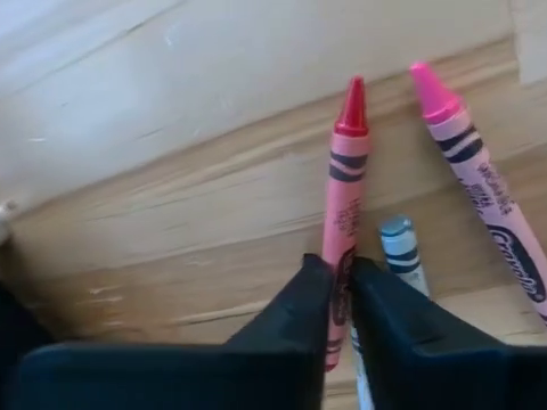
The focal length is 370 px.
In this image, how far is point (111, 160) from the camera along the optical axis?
0.102 meters

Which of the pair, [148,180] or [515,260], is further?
[148,180]

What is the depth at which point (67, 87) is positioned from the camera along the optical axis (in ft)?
0.306

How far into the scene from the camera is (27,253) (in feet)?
0.424

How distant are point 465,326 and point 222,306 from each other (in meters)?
0.079

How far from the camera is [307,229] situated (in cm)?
9.8

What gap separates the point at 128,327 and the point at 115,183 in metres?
0.061

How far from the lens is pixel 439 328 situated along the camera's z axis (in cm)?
6.0

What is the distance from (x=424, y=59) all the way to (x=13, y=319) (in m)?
0.147

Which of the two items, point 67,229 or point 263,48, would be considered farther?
point 67,229

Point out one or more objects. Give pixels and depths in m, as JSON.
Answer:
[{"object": "pink crayon", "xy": [489, 216], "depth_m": 0.079}, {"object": "grey crayon", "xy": [399, 247], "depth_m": 0.089}, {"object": "red crayon", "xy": [342, 195], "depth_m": 0.083}]

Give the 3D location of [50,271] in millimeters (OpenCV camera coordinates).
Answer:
(-75, 23, 132)

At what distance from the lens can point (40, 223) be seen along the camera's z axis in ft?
0.394

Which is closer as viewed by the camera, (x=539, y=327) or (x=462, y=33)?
(x=462, y=33)

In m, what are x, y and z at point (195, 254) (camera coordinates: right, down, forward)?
(-0.023, 0.015, 0.112)

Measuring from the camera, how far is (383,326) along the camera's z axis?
71mm

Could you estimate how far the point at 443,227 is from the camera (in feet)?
0.288
